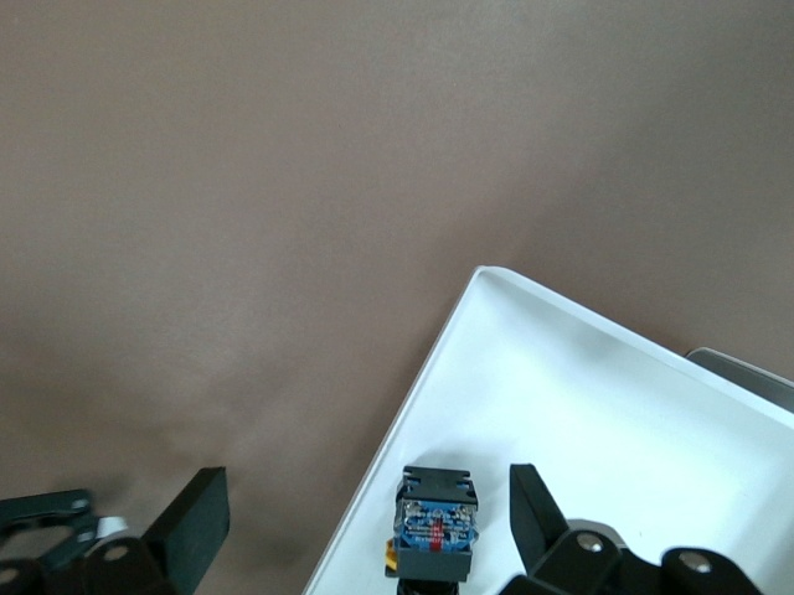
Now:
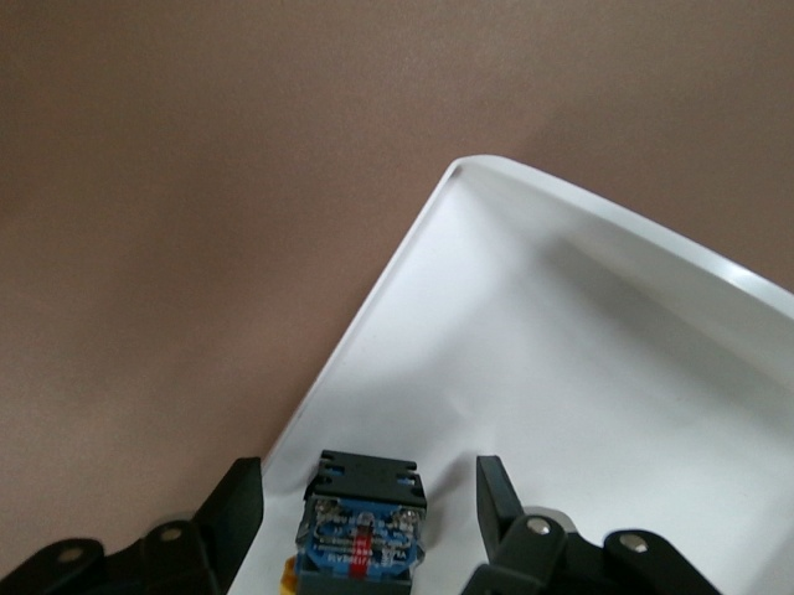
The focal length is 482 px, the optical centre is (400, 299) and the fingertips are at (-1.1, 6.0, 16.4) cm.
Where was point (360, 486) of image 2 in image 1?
[432, 491]
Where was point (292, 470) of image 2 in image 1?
[384, 481]
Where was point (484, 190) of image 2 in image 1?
[502, 283]
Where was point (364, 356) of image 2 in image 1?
[427, 401]
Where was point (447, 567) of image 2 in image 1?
[493, 540]
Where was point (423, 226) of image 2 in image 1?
[460, 311]
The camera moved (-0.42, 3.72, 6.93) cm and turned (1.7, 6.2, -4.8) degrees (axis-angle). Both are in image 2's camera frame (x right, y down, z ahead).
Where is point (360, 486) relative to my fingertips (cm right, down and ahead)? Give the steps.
In image 1: (432, 491)
Lens distortion: small, but the parallax is too slight for a reliable depth
Estimated depth ≈ 14.3 cm
Right of the camera = (x − centre x) × depth ÷ focal length = (360 − 400) × 14.3 ÷ 482 = -1.2 cm
Down from the camera = (y − centre y) × depth ÷ focal length = (486 − 299) × 14.3 ÷ 482 = 5.5 cm
Offset = (right, down, depth) − fingertips = (-1.2, 5.5, 14.3) − (-1.1, 6.0, 16.4) = (-0.1, -0.5, -2.1) cm
Between the fingers? yes
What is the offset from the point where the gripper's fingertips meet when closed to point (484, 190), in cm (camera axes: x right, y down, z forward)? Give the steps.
In image 1: (502, 283)
Lens distortion: small
Corrected for the turn = (502, 283) rotated by (-1.7, -6.2, 4.8) degrees = (449, 304)
Shift in y = 304 − 190 = 114 px
Pixels from centre = 304 − 299 = 5 px
Depth = (focal length × move down − pixels from centre × move ahead) ÷ shift = (482 × 3.72 − 5 × 6.93) ÷ 114 = (1793.04 − 34.65) ÷ 114 = 1758.39 ÷ 114 = 15.4 cm
Right of the camera = (x − centre x) × depth ÷ focal length = (484 − 400) × 15.4 ÷ 482 = 2.7 cm
Down from the camera = (y − centre y) × depth ÷ focal length = (190 − 299) × 15.4 ÷ 482 = -3.5 cm
Offset = (right, down, depth) − fingertips = (2.7, -3.5, 15.4) − (-1.1, 6.0, 16.4) = (3.8, -9.5, -1.0) cm
Between the fingers? no
